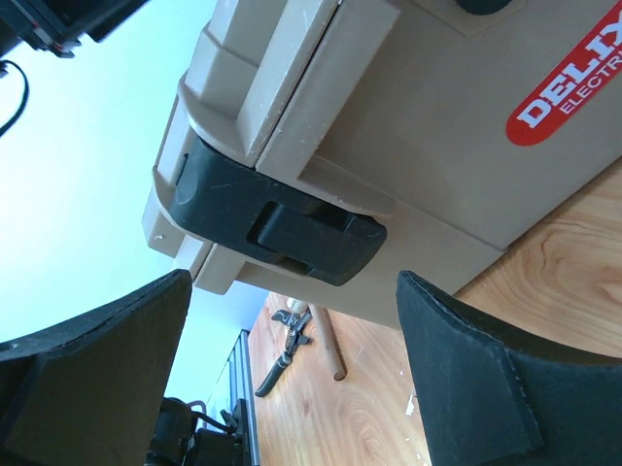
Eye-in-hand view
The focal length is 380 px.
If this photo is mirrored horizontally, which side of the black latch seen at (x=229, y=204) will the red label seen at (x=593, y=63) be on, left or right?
left
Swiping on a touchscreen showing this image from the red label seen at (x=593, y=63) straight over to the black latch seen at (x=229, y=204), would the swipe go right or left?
left
